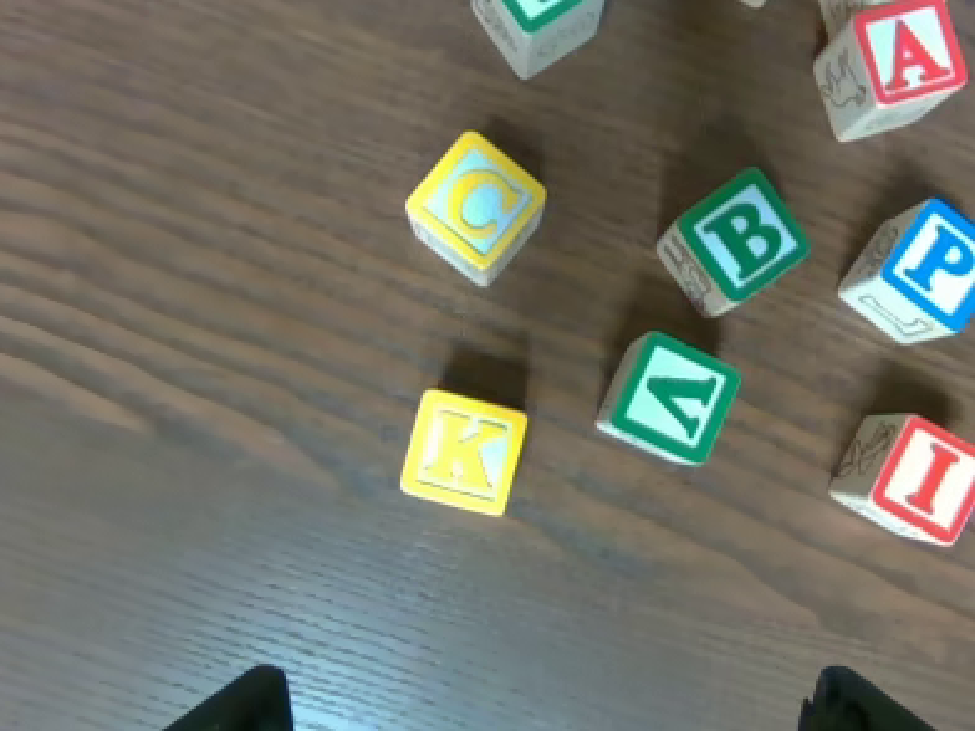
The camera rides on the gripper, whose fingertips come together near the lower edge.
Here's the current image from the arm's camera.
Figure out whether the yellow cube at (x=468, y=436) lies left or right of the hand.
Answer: Left.
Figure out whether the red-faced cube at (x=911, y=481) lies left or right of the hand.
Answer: Right.
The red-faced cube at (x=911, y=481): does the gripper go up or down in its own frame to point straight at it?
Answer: Down.
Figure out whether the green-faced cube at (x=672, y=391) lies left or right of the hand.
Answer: Right.
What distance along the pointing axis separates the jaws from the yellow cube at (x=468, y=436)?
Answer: 5.1 inches.
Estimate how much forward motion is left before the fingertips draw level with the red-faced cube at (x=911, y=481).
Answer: 5.3 inches.
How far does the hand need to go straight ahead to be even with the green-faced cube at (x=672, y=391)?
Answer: 5.5 inches.
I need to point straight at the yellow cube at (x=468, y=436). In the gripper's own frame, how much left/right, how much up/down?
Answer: Left 0.8 inches, then down 1.1 inches.
